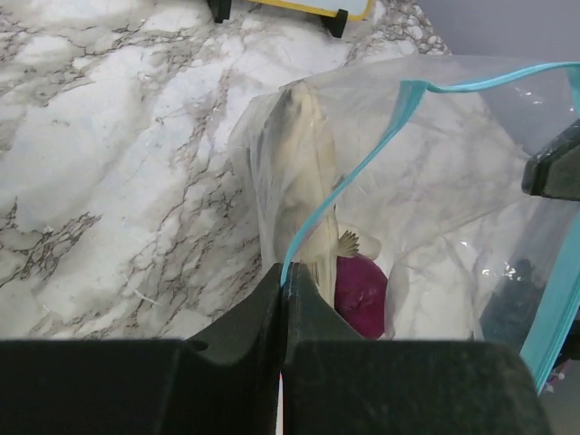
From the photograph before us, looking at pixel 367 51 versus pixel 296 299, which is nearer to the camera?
pixel 296 299

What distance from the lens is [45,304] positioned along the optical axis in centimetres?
29.3

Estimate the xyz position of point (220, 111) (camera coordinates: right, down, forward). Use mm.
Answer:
(-69, -106, 397)

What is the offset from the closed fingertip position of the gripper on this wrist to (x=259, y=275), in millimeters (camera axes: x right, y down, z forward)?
(-27, 34, 225)

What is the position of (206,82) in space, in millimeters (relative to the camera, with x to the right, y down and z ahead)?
(-84, -135, 397)

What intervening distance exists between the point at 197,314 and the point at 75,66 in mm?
237

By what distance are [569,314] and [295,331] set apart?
14.3 centimetres

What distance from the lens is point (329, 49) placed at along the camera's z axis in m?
0.49

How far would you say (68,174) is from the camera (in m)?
0.32

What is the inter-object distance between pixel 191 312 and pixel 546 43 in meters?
0.62

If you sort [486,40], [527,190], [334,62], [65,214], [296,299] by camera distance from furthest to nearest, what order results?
1. [486,40]
2. [334,62]
3. [65,214]
4. [527,190]
5. [296,299]

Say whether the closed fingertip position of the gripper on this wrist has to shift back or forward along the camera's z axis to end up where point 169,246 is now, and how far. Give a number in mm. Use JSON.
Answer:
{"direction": "forward", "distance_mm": 194}

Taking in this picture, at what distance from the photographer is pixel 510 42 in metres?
0.59

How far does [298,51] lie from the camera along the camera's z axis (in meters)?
0.46

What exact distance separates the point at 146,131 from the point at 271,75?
15.6cm

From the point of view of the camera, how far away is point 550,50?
0.56 metres

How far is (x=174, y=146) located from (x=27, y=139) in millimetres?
112

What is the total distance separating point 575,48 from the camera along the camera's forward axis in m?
0.54

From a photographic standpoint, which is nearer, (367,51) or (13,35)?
(13,35)

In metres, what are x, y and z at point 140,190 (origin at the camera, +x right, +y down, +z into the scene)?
(-0.129, -0.023, 0.343)

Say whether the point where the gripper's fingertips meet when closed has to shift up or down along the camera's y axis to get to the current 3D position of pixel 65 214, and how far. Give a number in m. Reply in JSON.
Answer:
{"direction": "up", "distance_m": 0.023}

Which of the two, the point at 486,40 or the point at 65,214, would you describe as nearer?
the point at 65,214

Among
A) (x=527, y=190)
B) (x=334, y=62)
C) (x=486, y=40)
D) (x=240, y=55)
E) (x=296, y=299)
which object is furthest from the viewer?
(x=486, y=40)

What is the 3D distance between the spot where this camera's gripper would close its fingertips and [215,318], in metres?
0.22

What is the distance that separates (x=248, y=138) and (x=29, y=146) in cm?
18.5

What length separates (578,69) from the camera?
0.13m

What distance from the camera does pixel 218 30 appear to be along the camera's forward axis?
0.42 m
